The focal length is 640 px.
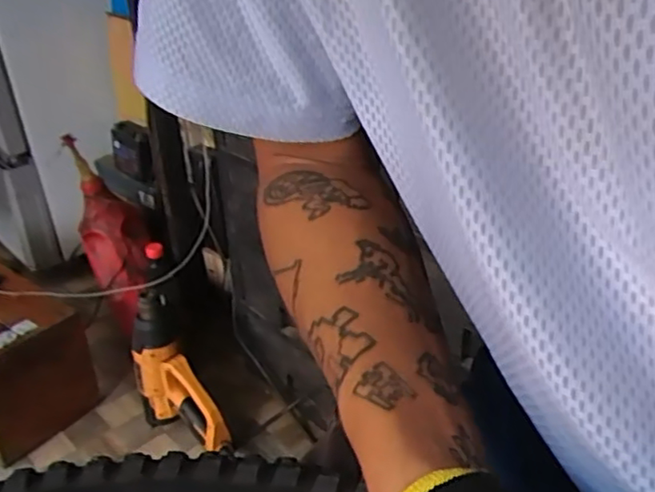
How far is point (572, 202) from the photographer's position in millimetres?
201

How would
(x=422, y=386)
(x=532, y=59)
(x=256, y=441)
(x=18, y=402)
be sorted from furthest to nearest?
(x=256, y=441)
(x=18, y=402)
(x=422, y=386)
(x=532, y=59)

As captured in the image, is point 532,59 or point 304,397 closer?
point 532,59

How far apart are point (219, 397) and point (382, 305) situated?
970 mm

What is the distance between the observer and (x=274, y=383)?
3.816 ft

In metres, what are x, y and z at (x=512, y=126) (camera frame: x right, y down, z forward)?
(0.058, -0.038, 0.202)

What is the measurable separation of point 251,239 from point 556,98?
0.979 meters

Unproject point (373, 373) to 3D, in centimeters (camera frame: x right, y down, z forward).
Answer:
(1.8, 5.0, 25.1)

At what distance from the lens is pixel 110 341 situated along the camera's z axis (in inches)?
50.32

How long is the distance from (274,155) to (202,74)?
0.072 meters

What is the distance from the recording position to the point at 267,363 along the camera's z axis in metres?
1.200

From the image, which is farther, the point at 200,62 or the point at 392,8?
the point at 200,62

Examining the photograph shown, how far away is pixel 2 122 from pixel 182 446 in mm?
751

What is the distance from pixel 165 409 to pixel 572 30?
1.064m

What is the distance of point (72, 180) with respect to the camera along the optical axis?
1.627m

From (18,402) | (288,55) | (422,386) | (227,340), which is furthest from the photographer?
(227,340)

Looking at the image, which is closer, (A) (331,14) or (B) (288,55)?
(A) (331,14)

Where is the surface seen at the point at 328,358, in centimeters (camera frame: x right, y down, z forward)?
(0.1, 4.8, 27.4)

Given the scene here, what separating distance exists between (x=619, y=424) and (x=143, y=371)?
98.5 centimetres

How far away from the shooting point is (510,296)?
195mm

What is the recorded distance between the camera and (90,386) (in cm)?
116.9

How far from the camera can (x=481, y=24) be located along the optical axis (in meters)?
0.197

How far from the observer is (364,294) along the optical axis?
29.1cm
